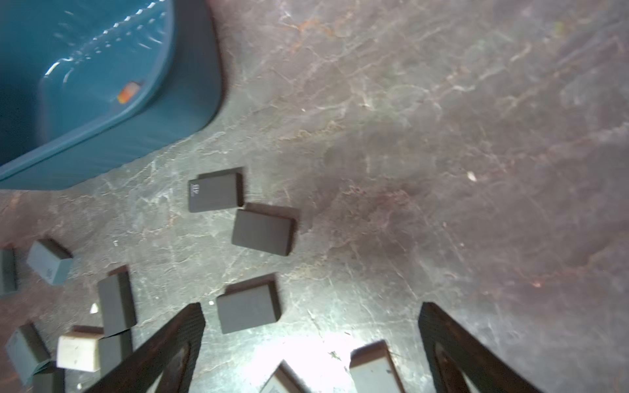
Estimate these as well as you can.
> A horizontal line sweeps down the photo from the top edge. Which of the black eraser near [263, 232] or the pale eraser near [77, 348] does it touch first?
the black eraser
> Going straight to the black eraser near [263, 232] from the pale eraser near [77, 348], does the wrist move toward the image's right or left side?
right
> To drag the black eraser near [263, 232] away from the pale eraser near [77, 348], should I pull it rightward in the picture?
yes
